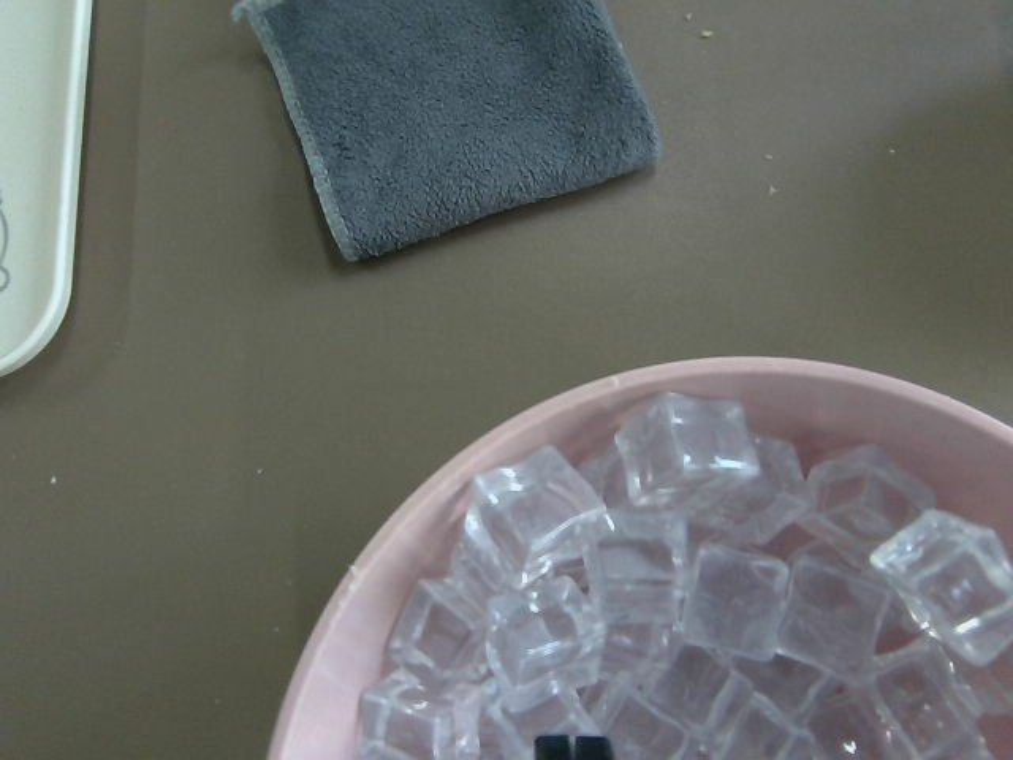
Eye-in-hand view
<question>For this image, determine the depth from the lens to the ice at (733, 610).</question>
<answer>0.173 meters or so.</answer>
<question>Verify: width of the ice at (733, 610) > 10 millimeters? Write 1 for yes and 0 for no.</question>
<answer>1</answer>
